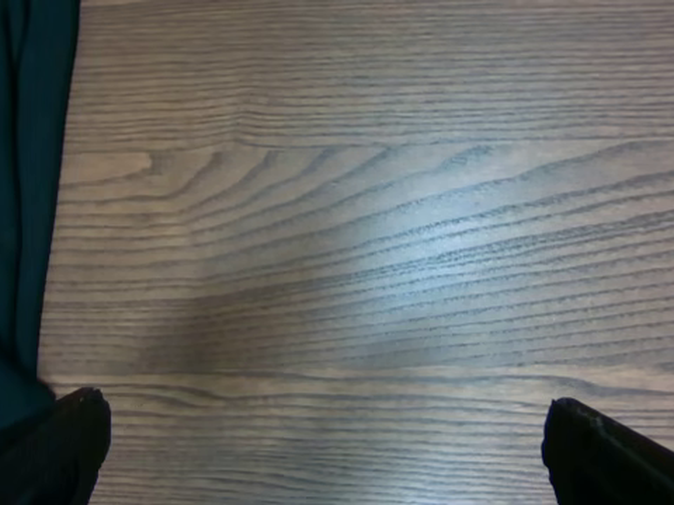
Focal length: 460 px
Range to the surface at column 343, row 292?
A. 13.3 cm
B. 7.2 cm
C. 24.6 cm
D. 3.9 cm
C
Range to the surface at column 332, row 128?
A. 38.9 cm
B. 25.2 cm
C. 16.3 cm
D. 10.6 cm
B
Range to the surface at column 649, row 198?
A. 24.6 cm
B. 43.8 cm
A
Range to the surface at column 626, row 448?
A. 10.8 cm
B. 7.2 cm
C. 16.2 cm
B
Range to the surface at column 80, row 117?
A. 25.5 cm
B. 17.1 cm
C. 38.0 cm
A
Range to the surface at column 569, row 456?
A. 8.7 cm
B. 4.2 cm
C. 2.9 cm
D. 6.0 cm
A
